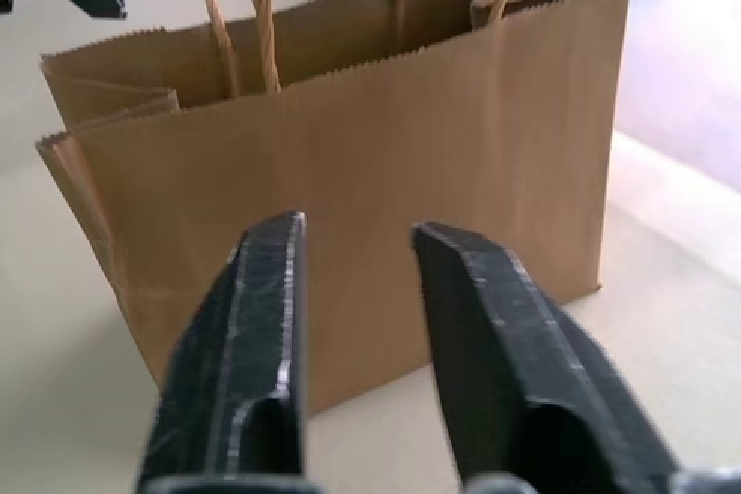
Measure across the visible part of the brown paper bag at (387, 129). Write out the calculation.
Actual size ≈ 20.5 cm
Edges: (97, 259), (623, 25)
Size in the image = √((623 - 97)² + (259 - 25)²) = 576 px
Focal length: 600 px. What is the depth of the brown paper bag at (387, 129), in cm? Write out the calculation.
Distance from the camera = focal length · actual size / size in the image = 600 · 20.5 / 576 = 21.4 cm
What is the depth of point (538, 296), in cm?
7.1
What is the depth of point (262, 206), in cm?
19.8
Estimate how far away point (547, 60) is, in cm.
21.4
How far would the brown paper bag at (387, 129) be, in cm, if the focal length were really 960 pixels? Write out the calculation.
Distance from the camera = focal length · actual size / size in the image = 960 · 20.5 / 576 = 34.2 cm
